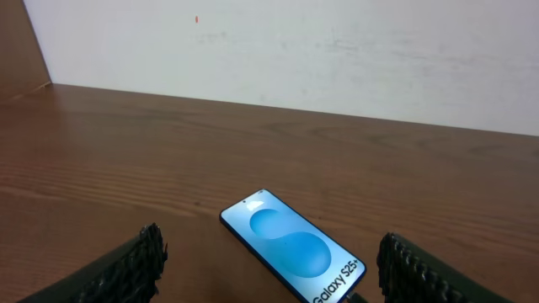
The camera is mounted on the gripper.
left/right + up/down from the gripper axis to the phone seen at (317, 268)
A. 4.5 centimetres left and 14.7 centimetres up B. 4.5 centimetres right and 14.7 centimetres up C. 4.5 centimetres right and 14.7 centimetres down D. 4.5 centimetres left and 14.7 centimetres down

C. 4.5 centimetres right and 14.7 centimetres down

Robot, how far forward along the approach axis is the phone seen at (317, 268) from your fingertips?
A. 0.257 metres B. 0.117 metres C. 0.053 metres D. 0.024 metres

B. 0.117 metres

